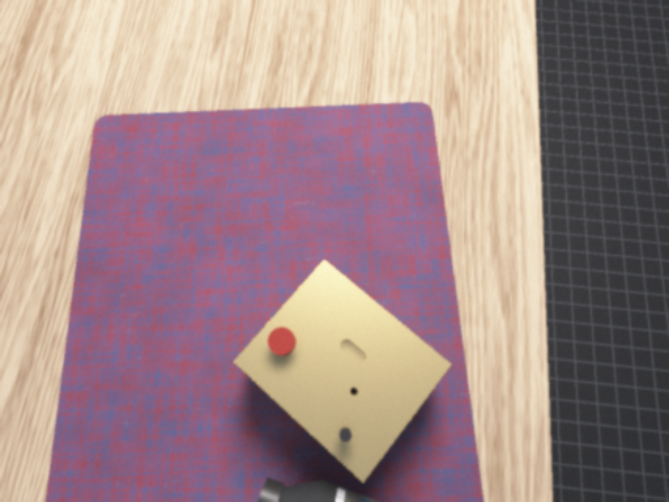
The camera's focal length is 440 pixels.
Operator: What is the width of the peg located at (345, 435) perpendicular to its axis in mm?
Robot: 8
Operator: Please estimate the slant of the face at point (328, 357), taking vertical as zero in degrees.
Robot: 90
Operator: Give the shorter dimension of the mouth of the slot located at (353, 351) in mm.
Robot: 9
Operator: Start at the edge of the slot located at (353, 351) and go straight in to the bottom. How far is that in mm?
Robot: 4
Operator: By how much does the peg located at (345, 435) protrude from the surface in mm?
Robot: 14
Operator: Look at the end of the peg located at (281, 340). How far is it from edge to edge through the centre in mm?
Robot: 20
